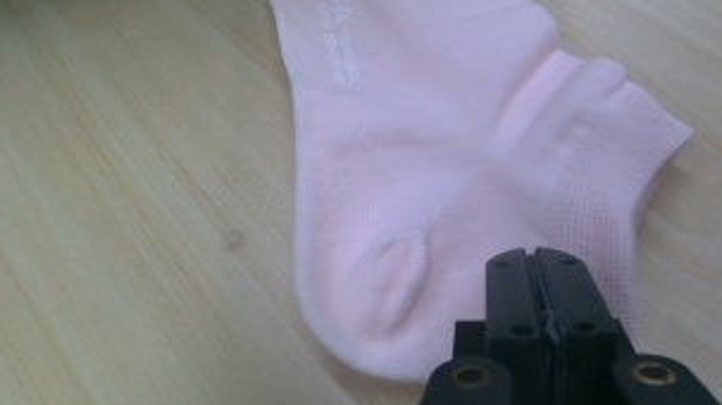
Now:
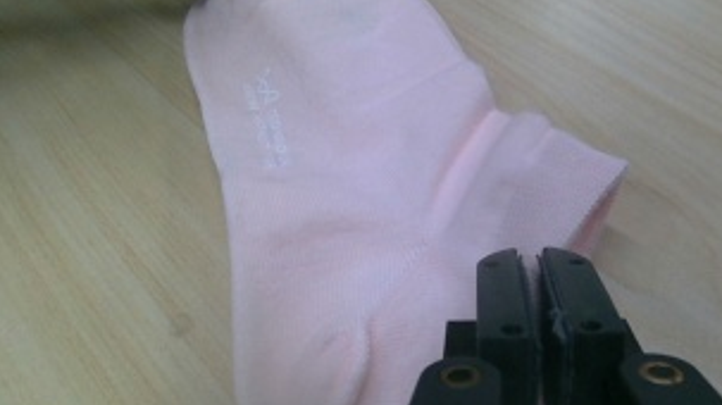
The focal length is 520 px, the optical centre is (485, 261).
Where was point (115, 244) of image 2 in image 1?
[169, 163]
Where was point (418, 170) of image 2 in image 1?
[472, 104]
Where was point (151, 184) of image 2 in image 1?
[205, 110]
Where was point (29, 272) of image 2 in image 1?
[86, 185]
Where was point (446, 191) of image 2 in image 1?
[501, 124]
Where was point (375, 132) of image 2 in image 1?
[430, 67]
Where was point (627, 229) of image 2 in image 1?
[680, 173]
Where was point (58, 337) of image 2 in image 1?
[113, 246]
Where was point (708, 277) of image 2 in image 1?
out of view
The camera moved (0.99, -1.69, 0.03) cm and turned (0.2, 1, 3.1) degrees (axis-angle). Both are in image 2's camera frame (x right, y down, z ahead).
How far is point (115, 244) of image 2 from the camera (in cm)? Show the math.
In image 1: (169, 163)
Lens distortion: small
Without the rotation = (169, 163) rotated by (-0.2, -1, -3.1) degrees = (152, 181)
Disparity in y = 181 - 244 = -63 px
Pixels from centre = 181 - 261 = -80 px
Depth = (focal length × move down - pixels from centre × move ahead) / disparity = (520 × (-1.69) - (-80) × 0.03) / (-63) = (-878.8 - (-2.4)) / (-63) = -876.4 / (-63) = 13.9 cm
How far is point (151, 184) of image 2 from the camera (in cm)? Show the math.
In image 1: (205, 110)
Lens distortion: small
Without the rotation = (205, 110) rotated by (-0.2, -1, -3.1) degrees = (186, 126)
Disparity in y = 126 - 184 = -58 px
Pixels from centre = 126 - 261 = -135 px
Depth = (focal length × move down - pixels from centre × move ahead) / disparity = (520 × (-1.69) - (-135) × 0.03) / (-58) = (-878.8 - (-4.05)) / (-58) = -874.75 / (-58) = 15.1 cm
